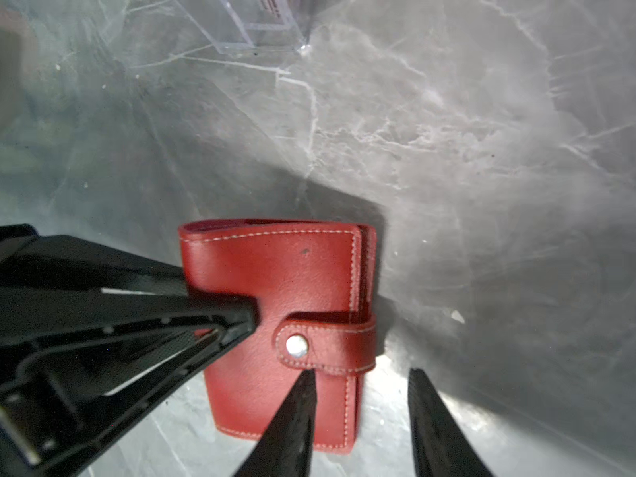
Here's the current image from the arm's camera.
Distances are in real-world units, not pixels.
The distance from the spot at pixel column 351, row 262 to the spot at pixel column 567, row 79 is 104mm.
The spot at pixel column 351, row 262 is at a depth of 106mm.
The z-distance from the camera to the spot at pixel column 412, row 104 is 115mm.
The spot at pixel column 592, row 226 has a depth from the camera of 84mm.
